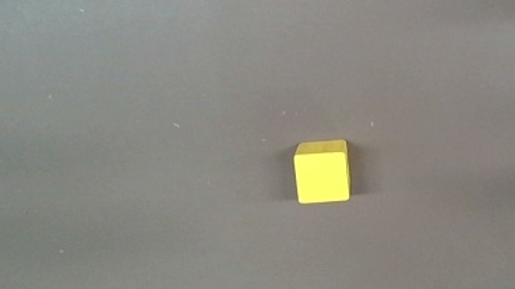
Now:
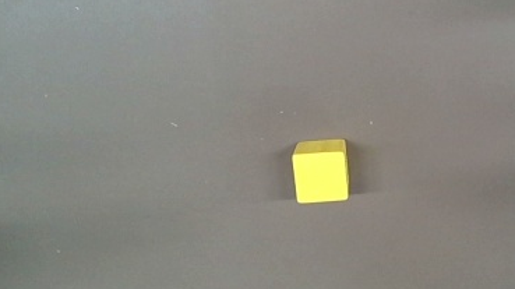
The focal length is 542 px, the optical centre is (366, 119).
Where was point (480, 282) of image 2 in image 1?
[481, 283]
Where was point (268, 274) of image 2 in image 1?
[270, 274]
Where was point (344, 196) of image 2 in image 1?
[345, 196]
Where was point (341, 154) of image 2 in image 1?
[342, 154]
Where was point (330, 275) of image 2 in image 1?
[331, 276]
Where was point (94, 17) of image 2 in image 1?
[98, 19]
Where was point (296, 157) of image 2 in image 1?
[298, 157]
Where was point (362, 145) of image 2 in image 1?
[362, 146]
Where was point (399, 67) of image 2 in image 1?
[400, 69]
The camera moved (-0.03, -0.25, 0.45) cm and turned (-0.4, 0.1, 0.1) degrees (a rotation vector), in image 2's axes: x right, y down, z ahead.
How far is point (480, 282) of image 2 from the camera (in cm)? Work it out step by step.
In image 1: (481, 283)
Lens distortion: small
With the camera's turn undone = (481, 283) rotated by (0.4, -0.1, -0.1) degrees = (480, 279)
Shift in y = 279 − 282 = -3 px, too small to triangulate
Depth ≈ 59.3 cm
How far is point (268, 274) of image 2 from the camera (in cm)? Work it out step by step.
In image 1: (270, 274)
Lens distortion: small
With the camera's turn undone = (270, 274) rotated by (0.4, -0.1, -0.1) degrees = (269, 270)
Shift in y = 270 − 274 = -4 px, too small to triangulate
Depth ≈ 58.7 cm
